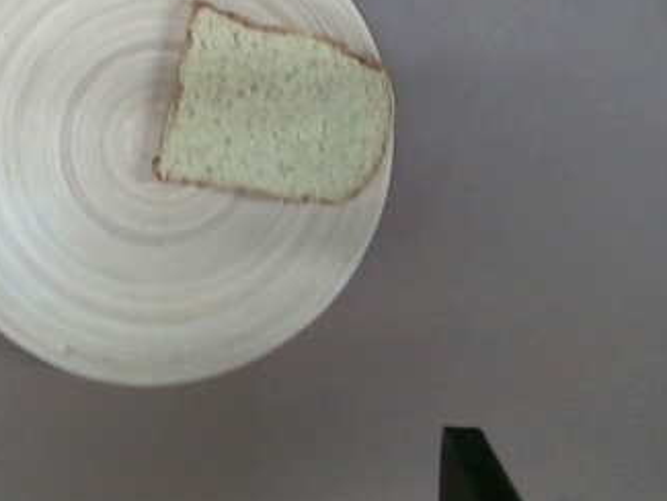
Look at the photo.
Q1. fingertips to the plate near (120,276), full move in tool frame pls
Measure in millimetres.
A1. left by 82 millimetres; down by 38 millimetres; forward by 364 millimetres

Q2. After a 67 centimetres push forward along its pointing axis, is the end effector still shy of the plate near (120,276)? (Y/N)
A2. N

